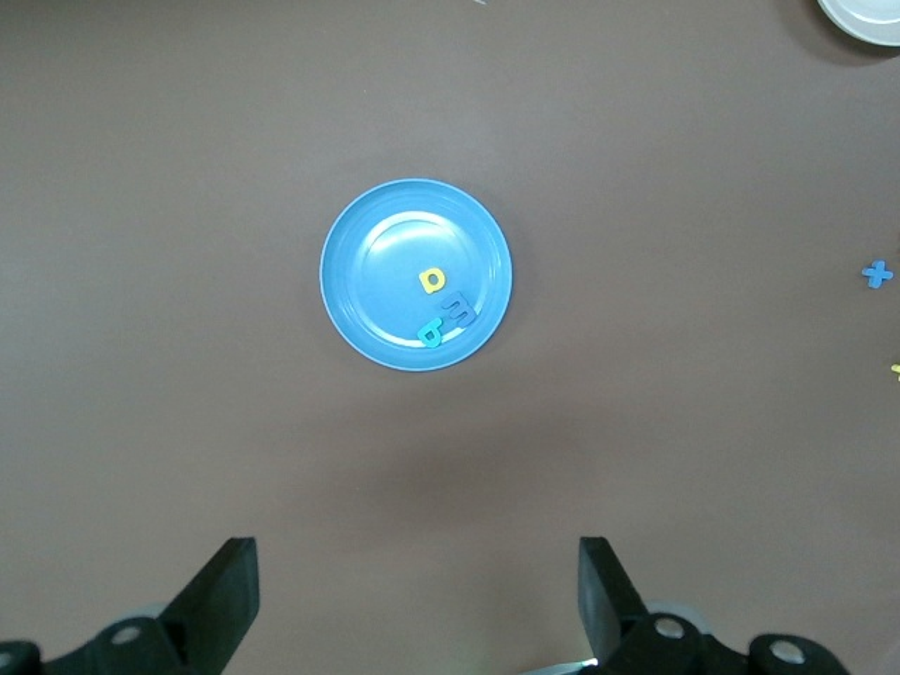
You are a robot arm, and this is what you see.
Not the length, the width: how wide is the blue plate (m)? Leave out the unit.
0.195

